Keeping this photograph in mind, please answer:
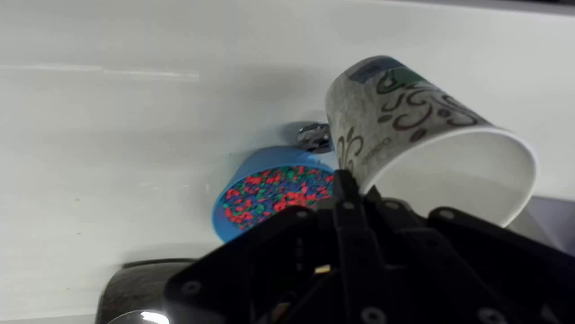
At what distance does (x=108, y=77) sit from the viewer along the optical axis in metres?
0.322

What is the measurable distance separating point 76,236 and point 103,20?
1.065 ft

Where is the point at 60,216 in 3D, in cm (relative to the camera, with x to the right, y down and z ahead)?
(-30.5, 7.0, 44.0)

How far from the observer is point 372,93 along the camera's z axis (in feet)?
0.569

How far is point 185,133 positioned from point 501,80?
0.373m

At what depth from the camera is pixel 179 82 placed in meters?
0.335

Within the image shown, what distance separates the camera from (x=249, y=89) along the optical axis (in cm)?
35.2

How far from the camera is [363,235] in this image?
0.332ft

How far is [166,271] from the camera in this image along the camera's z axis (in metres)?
0.502

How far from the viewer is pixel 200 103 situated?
1.163ft

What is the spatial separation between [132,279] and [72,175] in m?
0.175

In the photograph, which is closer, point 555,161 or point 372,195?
point 372,195

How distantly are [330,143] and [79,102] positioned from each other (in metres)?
0.272

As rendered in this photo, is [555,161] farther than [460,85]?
Yes

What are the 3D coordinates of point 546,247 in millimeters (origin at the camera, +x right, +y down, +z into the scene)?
(81, 26, 103)

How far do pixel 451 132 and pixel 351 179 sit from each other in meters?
0.049

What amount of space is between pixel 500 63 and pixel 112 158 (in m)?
0.458

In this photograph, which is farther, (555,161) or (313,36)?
(555,161)

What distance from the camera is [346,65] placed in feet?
1.139

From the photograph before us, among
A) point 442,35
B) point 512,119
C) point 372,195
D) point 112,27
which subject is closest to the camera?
point 372,195

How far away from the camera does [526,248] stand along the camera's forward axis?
0.102 meters

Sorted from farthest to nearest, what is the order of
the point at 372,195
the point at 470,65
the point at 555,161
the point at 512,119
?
1. the point at 555,161
2. the point at 512,119
3. the point at 470,65
4. the point at 372,195

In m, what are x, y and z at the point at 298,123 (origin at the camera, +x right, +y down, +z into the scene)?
(0.011, -0.047, 0.391)
